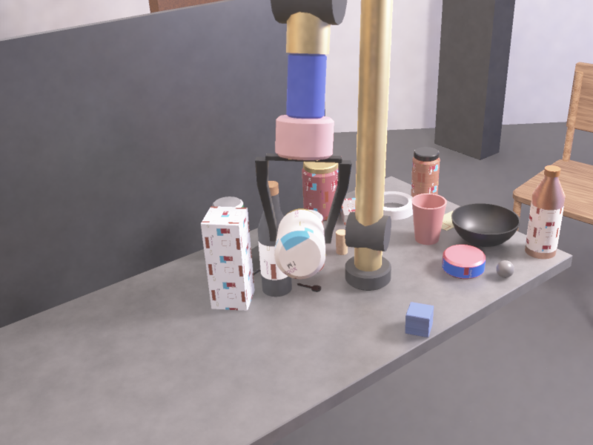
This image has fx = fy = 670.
Could you estimate how much farther the bowl seen at column 485, row 223 is from the camera than the box seen at column 228, row 257? (Unit: cm) Number only.
Answer:
28
Measured from the camera, is the cube seen at column 419, row 320 farther than the cylinder seen at column 340, row 242?
Answer:
no
What's the distance from my viewpoint to the spot at column 207, row 250? (Unit: cm) Number only.
Answer:
124
What distance is the spot at column 194, row 262 from the camera at? (Unit: cm) Number only.
Answer:
145
Along the camera's optical axis, how much farther is the spot at column 555, row 386 than the spot at column 176, row 46? (Unit: cm) Number only.
Answer:
61
Quick one: the spot at column 579, row 80 or the spot at column 118, row 300, which is farther out from the camera?
Answer:
spot at column 579, row 80
how far away is the cube seen at column 419, row 320 from the box seen at column 228, row 257
(Unit: cm) Number only.
Answer:
36
Based on this photo, what's the distance between the cylinder seen at column 340, row 242 and the spot at column 207, row 250? (Unit: cm) Number only.
Answer:
33
